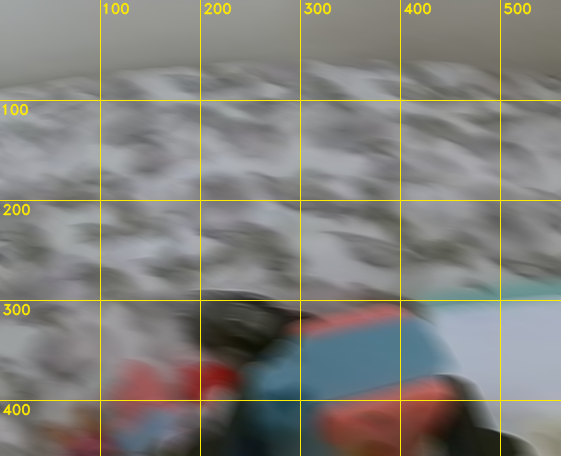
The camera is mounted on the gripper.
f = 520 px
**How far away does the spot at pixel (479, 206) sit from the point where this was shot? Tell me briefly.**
14.3 inches.

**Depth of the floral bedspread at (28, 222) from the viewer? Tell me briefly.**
Estimated at 17.0 inches.

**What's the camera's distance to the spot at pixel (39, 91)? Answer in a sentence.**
The camera is 22.6 inches from the spot at pixel (39, 91).

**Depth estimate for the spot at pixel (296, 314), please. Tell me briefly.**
About 12.0 inches from the camera.

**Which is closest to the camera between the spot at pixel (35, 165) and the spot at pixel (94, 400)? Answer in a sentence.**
The spot at pixel (94, 400) sits closer.

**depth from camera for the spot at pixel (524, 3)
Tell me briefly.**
18.0 inches or so.

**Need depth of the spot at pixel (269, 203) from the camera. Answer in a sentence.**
The depth is 15.4 inches.

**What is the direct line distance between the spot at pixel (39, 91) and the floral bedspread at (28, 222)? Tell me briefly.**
Looks like 8.9 inches.

